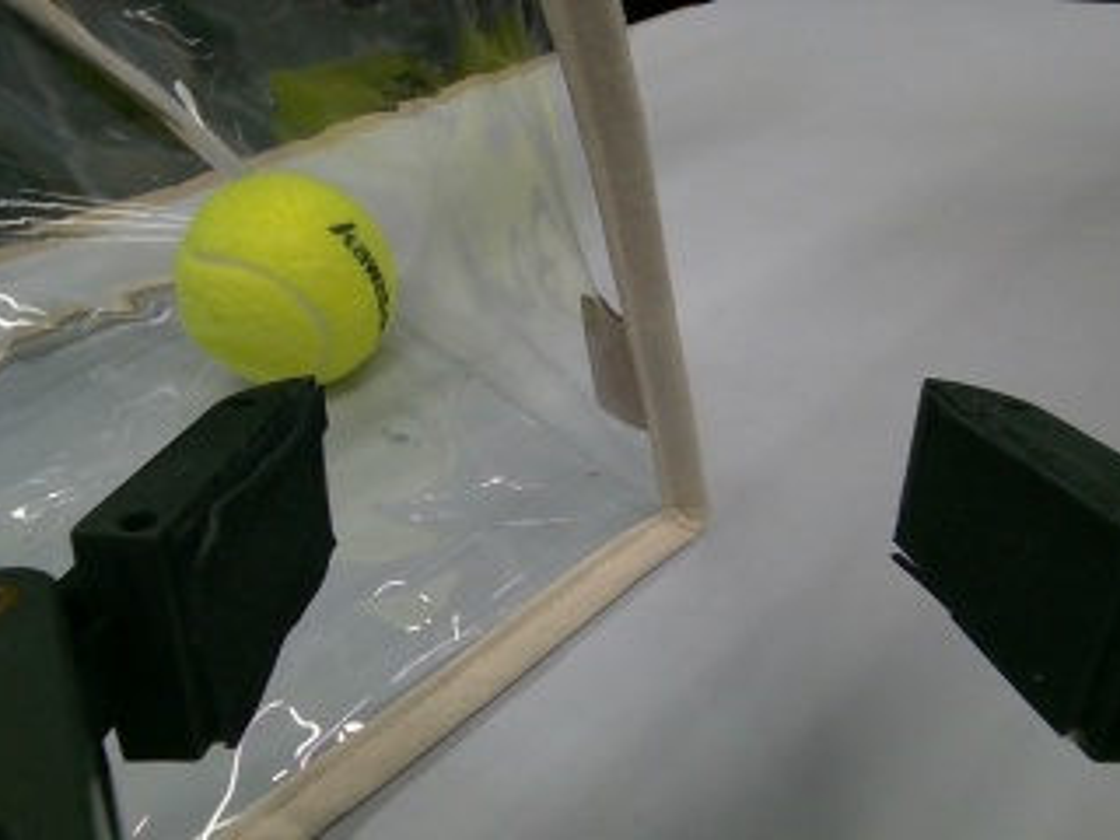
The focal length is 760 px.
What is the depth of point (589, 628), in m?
0.167
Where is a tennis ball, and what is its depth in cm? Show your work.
Pixel: (281, 274)
Edges: (176, 271), (396, 282)
Size in the image = √((396 - 176)² + (282 - 271)²) = 220 px
Real size ≈ 6.3 cm
Depth = focal length × real size / size in the image = 760 × 6.3 / 220 = 21.8 cm
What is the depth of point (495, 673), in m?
0.160
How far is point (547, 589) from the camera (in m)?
0.176
